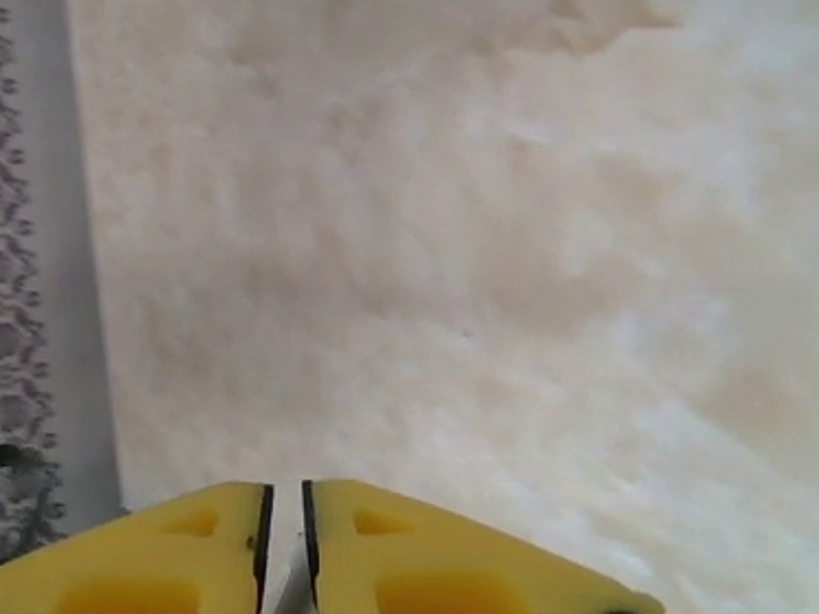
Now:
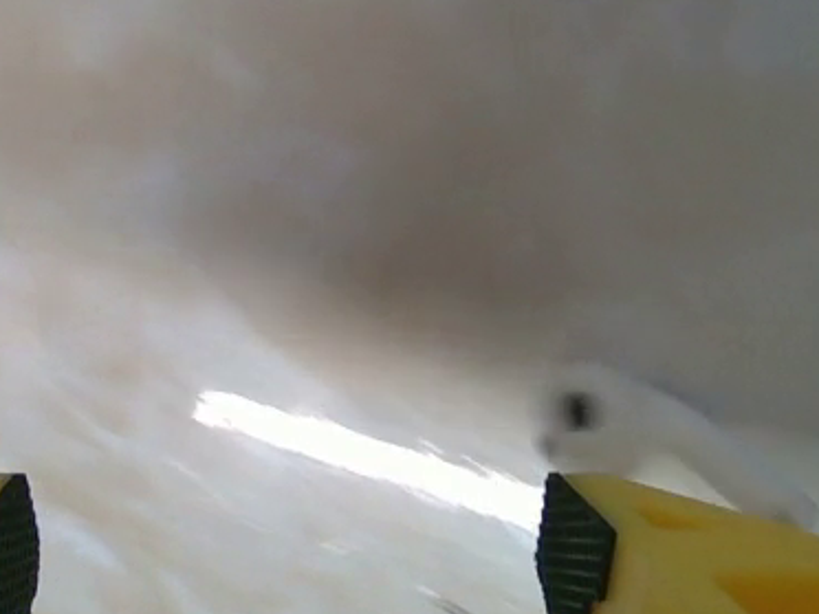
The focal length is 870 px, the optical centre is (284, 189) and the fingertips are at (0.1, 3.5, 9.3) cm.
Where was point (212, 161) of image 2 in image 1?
[650, 316]
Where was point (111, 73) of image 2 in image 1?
[588, 275]
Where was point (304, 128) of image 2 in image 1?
[695, 293]
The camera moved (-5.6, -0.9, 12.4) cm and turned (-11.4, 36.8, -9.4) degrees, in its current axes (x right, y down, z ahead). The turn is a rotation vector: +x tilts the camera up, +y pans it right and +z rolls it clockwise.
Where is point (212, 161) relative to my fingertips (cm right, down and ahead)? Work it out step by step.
Same point in image 1: (650, 316)
Lens distortion: small
With the camera's turn undone = (650, 316) rotated by (11.4, -36.8, 9.4) degrees = (57, 144)
Shift in x = 57 - 212 = -155 px
Pixels from centre = 57 - 284 = -227 px
Depth = (focal length · move right - pixels from centre · move ahead) / shift = (870 · (-5.6) - (-227) · 12.4) / (-155) = (-4872 - (-2814.8)) / (-155) = -2057.2 / (-155) = 13.3 cm
Right of the camera = (x - centre x) · depth / focal length = (212 - 284) · 13.3 / 870 = -1.1 cm
Down from the camera = (y - centre y) · depth / focal length = (161 - 189) · 13.3 / 870 = -0.4 cm
Offset = (right, down, depth) - fingertips = (-1.1, -0.4, 13.3) - (0.1, 3.5, 9.3) = (-1.2, -3.9, 4.0) cm
Would the fingertips close on that exact spot? no
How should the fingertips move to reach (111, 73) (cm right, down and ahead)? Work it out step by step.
Same point in image 1: (588, 275)
Lens distortion: small
With the camera's turn undone = (588, 275) rotated by (11.4, -36.8, 9.4) degrees = (6, 97)
Shift in x = 6 - 111 = -105 px
Pixels from centre = 6 - 284 = -278 px
Depth = (focal length · move right - pixels from centre · move ahead) / shift = (870 · (-5.6) - (-278) · 12.4) / (-105) = (-4872 - (-3447.2)) / (-105) = -1424.8 / (-105) = 13.6 cm
Right of the camera = (x - centre x) · depth / focal length = (111 - 284) · 13.6 / 870 = -2.7 cm
Down from the camera = (y - centre y) · depth / focal length = (73 - 189) · 13.6 / 870 = -1.8 cm
Offset = (right, down, depth) - fingertips = (-2.7, -1.8, 13.6) - (0.1, 3.5, 9.3) = (-2.8, -5.3, 4.3) cm
Would the fingertips close on that exact spot? no
